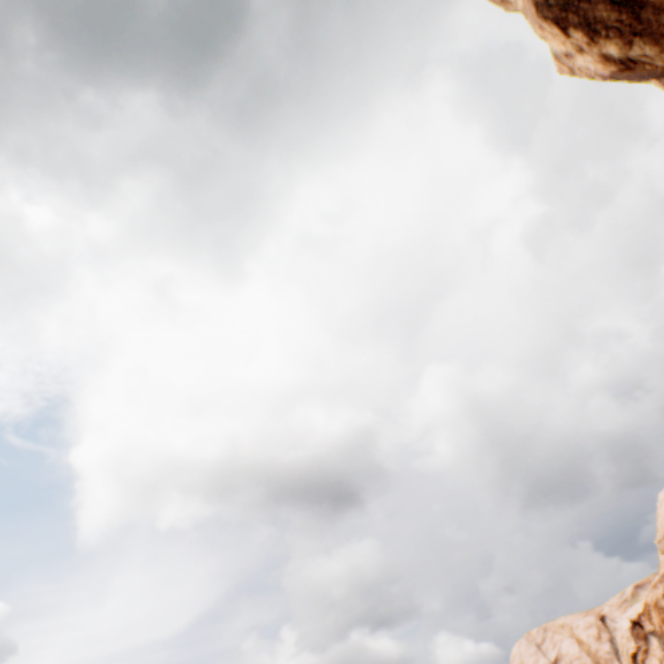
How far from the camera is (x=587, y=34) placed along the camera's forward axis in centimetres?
730

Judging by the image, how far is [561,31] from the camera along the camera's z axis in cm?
759

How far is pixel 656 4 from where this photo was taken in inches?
257

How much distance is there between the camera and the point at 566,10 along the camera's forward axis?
24.2 feet
